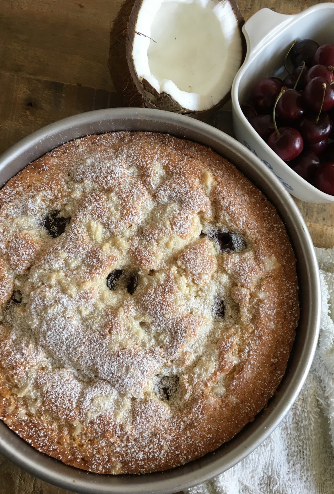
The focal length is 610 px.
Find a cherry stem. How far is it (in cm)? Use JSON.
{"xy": [274, 110], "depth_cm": 39.2}
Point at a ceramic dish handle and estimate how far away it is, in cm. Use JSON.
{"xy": [262, 28], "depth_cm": 39.0}
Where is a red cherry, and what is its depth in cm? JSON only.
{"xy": [286, 143], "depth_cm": 38.8}
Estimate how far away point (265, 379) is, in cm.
35.8
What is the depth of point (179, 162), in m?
0.37
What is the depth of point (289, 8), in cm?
44.8
